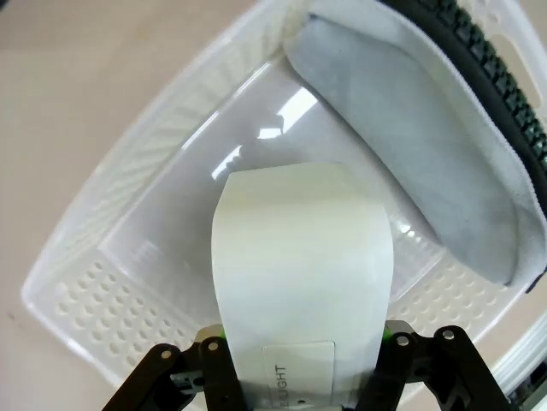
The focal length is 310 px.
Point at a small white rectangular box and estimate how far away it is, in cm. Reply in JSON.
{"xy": [300, 257], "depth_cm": 7.1}
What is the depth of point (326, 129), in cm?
18.5
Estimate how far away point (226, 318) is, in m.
0.077
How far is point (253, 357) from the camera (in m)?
0.082
